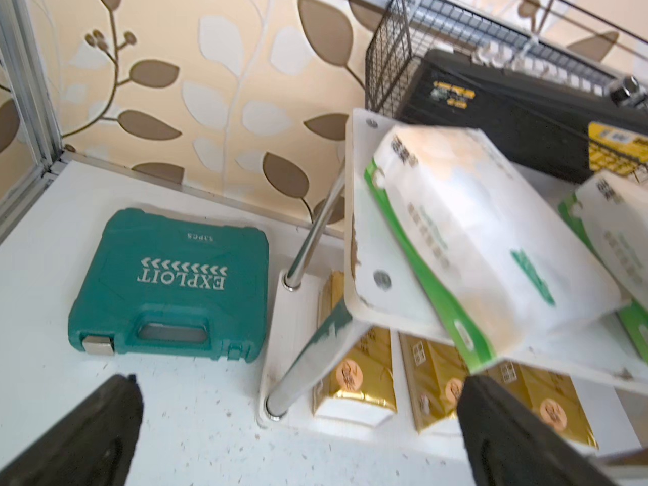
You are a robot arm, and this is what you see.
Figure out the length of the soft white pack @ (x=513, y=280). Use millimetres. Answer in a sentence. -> Measured end to end, the soft white pack @ (x=513, y=280) is approximately 130 mm.
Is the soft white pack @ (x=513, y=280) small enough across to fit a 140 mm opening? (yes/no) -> Yes.
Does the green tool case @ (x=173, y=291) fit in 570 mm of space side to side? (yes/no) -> Yes.
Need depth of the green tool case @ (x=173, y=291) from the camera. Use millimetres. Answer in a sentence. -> The camera's distance to the green tool case @ (x=173, y=291) comes out to 463 mm.
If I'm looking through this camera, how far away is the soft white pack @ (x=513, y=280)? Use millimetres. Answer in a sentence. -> The soft white pack @ (x=513, y=280) is at a depth of 162 mm.
